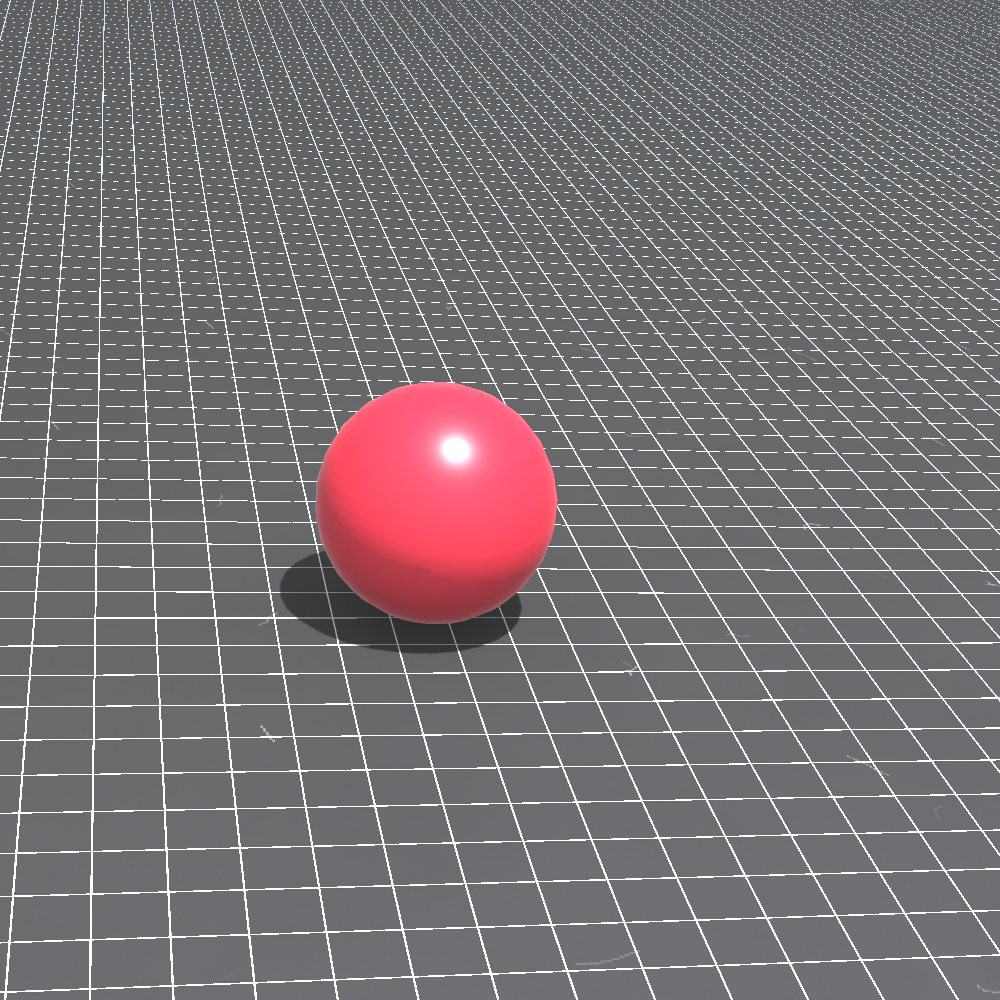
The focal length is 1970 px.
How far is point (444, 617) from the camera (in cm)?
44.9
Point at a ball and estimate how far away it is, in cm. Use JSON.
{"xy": [435, 502], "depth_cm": 43.1}
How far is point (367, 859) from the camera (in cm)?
37.1
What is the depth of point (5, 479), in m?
0.520
